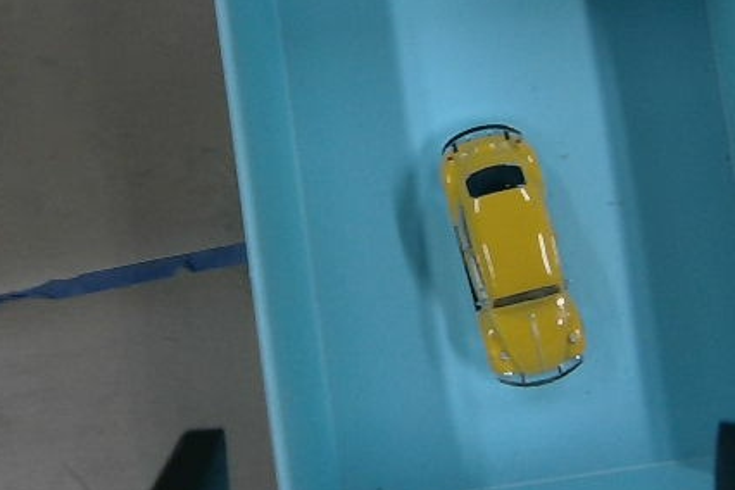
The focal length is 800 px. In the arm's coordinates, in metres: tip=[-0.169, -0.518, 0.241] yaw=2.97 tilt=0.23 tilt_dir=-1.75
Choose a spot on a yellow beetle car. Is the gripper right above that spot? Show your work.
Yellow beetle car: at (494, 185)
Spot straight below the gripper: (434, 336)
Error right in the image: about 0.027 m
Error up in the image: about 0.071 m
Image right, in the arm's axes = (cos(yaw), sin(yaw)) = (cos(2.97), sin(2.97)) = (-0.985, 0.171)
Image up, in the arm's axes = (-sin(yaw), cos(yaw)) = (-0.171, -0.985)
Move = error right * image right + error up * image up = 0.027 * (-0.985, 0.171) + 0.071 * (-0.171, -0.985) = (-0.039, -0.065) m
New position = tip + move = (-0.169, -0.518) + (-0.039, -0.065) = (-0.208, -0.583) m
Distance to move = sqrt((-0.039)^2 + (-0.065)^2) = 0.076 m
Lined up (within 0.02 m)? 0.076 >= 0.02, so no
